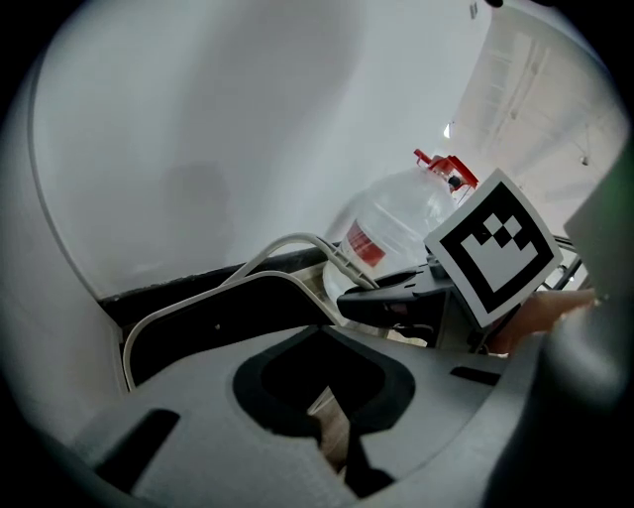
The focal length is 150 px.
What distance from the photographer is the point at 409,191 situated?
0.30m

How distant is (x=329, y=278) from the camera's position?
1.534ft

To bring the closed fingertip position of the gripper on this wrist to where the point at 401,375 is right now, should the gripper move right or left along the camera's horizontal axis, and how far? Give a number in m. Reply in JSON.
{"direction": "right", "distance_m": 0.027}

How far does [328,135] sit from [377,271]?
32.6cm

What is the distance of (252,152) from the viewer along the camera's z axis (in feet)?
0.63

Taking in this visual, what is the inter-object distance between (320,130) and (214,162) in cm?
19.0

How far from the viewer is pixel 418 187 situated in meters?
0.29

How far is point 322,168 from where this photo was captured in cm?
29.9

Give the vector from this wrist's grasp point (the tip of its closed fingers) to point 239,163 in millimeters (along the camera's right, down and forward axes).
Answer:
(-124, -190, 81)

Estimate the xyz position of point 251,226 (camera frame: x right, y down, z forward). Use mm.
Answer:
(-133, -55, 287)

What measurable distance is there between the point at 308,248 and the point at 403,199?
31.0cm

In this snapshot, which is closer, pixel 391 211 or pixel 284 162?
pixel 284 162

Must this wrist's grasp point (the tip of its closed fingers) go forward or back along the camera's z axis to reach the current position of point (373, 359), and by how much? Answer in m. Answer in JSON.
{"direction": "back", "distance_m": 0.051}

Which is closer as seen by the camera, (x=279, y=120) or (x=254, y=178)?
(x=279, y=120)

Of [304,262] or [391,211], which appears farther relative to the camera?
[304,262]

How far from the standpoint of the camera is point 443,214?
273mm

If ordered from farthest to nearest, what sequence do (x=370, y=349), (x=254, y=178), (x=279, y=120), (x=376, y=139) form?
(x=376, y=139) > (x=254, y=178) > (x=279, y=120) > (x=370, y=349)

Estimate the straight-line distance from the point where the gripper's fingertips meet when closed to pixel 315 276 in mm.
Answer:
436

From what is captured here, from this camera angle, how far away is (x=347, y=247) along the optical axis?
42.7 cm

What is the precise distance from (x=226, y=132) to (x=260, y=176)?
0.09 m

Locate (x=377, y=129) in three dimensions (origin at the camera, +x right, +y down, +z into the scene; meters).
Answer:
(0.157, -0.318, 0.303)

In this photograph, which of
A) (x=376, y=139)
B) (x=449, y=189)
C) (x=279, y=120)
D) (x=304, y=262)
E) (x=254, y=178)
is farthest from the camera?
(x=304, y=262)

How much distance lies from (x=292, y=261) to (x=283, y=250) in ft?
0.21

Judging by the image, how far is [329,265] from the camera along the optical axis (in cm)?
49.6

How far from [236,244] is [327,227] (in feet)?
0.93

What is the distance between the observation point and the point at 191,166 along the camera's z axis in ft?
0.49

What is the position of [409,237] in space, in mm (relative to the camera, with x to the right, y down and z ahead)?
(207, -35, 300)
